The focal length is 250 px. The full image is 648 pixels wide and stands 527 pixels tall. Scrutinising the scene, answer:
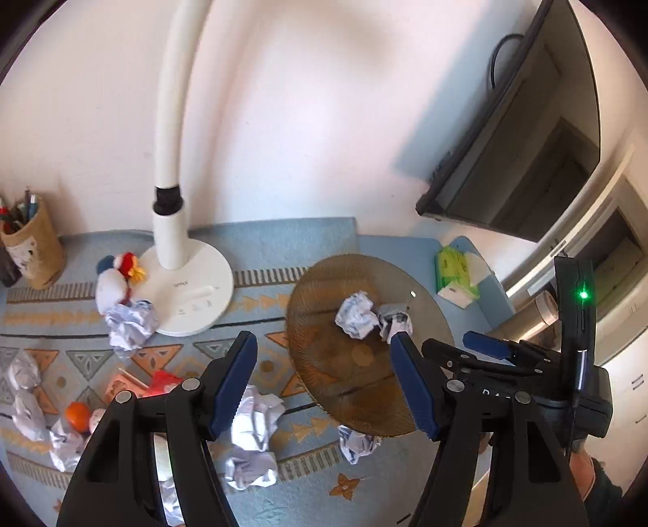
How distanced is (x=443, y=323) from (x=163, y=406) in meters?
0.397

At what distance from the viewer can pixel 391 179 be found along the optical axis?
16.94 inches

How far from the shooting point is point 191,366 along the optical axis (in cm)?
26.1

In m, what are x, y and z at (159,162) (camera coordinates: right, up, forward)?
(-0.163, 0.109, 0.195)

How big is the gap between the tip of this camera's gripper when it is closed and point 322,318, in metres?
0.244

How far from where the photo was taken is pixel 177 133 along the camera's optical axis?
0.184 metres

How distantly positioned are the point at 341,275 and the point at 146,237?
32.3 centimetres

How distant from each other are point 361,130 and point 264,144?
14.3 cm

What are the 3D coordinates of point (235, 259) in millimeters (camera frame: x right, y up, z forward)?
(-138, 18, 382)

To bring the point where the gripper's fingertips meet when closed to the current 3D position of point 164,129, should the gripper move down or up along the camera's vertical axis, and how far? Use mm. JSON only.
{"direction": "up", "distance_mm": 165}

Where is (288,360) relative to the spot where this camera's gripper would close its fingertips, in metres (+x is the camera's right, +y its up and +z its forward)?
(-0.044, -0.086, 0.186)

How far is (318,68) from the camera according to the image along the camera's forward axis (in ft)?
0.751

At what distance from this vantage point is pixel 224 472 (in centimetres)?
19.6

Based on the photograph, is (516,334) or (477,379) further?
(516,334)

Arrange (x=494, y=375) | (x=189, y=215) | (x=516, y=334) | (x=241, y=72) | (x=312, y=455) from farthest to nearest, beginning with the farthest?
1. (x=516, y=334)
2. (x=189, y=215)
3. (x=312, y=455)
4. (x=241, y=72)
5. (x=494, y=375)

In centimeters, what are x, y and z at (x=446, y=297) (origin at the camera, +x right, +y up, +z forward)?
(28.5, -6.1, 51.7)

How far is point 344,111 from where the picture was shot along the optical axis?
29.1 cm

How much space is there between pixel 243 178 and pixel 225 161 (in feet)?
0.139

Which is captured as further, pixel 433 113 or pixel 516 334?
pixel 516 334

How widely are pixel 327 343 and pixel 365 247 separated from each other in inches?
9.69

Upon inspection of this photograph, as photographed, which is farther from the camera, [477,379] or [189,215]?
[189,215]

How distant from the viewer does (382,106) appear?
297 millimetres

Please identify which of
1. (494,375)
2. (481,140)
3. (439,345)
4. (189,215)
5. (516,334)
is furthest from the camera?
(516,334)

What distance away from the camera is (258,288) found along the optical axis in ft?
1.204

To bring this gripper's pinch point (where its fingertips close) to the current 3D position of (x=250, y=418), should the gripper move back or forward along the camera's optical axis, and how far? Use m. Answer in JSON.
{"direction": "forward", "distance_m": 0.069}

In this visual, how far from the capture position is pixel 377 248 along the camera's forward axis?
53.7 cm

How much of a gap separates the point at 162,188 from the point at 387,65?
1.050ft
